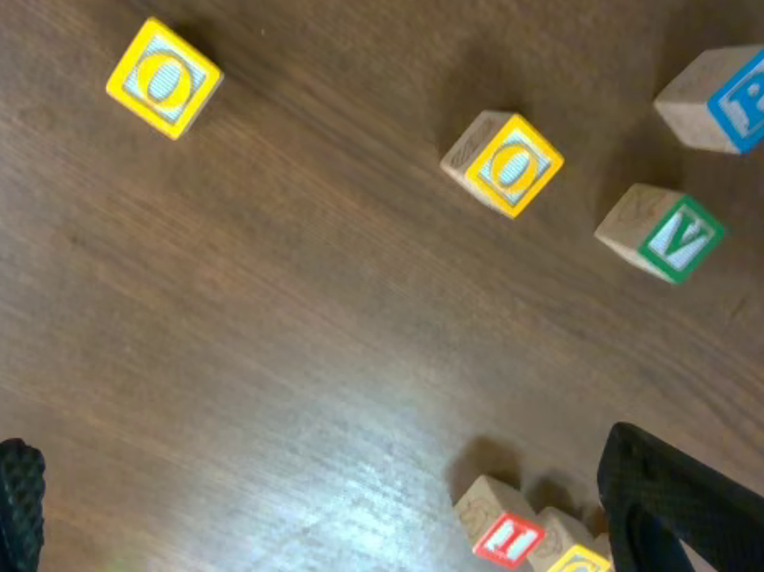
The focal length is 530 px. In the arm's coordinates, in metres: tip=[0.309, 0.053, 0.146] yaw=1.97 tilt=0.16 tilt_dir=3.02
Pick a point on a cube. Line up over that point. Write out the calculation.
Cube: pixel (732, 97)
Where the gripper would land: (276, 244)
Gap right in the picture ≈ 0.182 m
Gap up in the picture ≈ 0.066 m
Picture right, in the arm's axes = (cos(yaw), sin(yaw)) = (cos(1.97), sin(1.97)) = (-0.389, 0.921)
Picture up, in the arm's axes = (-sin(yaw), cos(yaw)) = (-0.921, -0.389)
Move = gap right × picture right + gap up × picture up = 0.182 × (-0.389, 0.921) + 0.066 × (-0.921, -0.389) = (-0.132, 0.142) m
Target = tip + move = (0.309, 0.053) + (-0.132, 0.142) = (0.177, 0.195) m
Distance to move = √((-0.132)² + 0.142²) = 0.194 m
Lined up before the move (within 0.02 m)? 0.194 ≥ 0.02, so no
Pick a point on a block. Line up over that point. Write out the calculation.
Block: pixel (164, 80)
Where the gripper would land: (276, 244)
Gap right in the picture ≈ -0.040 m
Gap up in the picture ≈ 0.069 m
Picture right, in the arm's axes = (cos(yaw), sin(yaw)) = (cos(1.97), sin(1.97)) = (-0.389, 0.921)
Picture up, in the arm's axes = (-sin(yaw), cos(yaw)) = (-0.921, -0.389)
Move = gap right × picture right + gap up × picture up = -0.040 × (-0.389, 0.921) + 0.069 × (-0.921, -0.389) = (-0.048, -0.064) m
Target = tip + move = (0.309, 0.053) + (-0.048, -0.064) = (0.261, -0.011) m
Distance to move = √((-0.048)² + (-0.064)²) = 0.080 m
Lined up before the move (within 0.02 m)? 0.080 ≥ 0.02, so no
